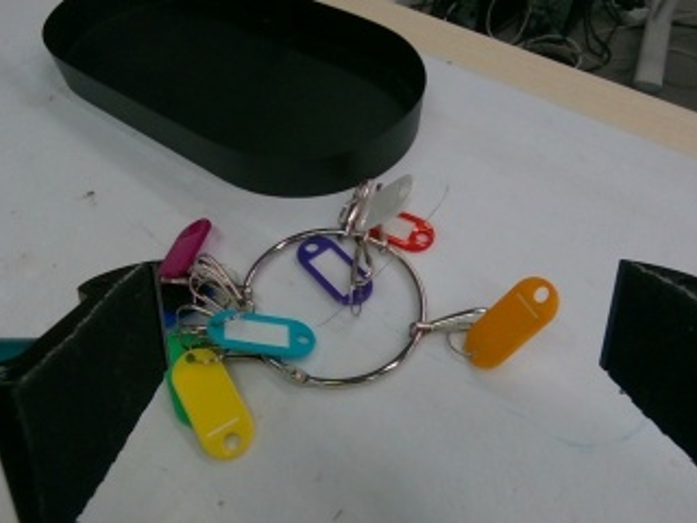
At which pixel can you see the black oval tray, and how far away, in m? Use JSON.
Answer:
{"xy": [245, 90], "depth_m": 0.330}

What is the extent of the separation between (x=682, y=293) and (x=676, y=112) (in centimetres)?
34.6

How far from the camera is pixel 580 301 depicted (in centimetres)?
23.1

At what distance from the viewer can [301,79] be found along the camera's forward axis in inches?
13.27

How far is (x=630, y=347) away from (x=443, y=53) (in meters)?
0.36

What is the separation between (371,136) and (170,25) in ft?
0.71

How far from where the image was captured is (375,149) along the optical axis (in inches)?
10.26

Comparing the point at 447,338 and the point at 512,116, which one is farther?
the point at 512,116

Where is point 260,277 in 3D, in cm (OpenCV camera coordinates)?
(-4.5, 0.8, 24.0)

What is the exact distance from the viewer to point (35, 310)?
8.99 inches

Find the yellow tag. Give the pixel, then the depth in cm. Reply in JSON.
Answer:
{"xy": [212, 406], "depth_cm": 19.2}

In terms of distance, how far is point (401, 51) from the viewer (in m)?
0.32

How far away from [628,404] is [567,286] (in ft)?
0.20

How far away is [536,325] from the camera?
193mm

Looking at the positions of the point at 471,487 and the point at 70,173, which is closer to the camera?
the point at 471,487

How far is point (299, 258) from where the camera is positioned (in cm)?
24.5

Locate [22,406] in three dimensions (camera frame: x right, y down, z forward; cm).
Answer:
(-3.8, 1.7, 5.4)

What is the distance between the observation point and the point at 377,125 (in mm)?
307

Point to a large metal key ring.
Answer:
[345, 306]
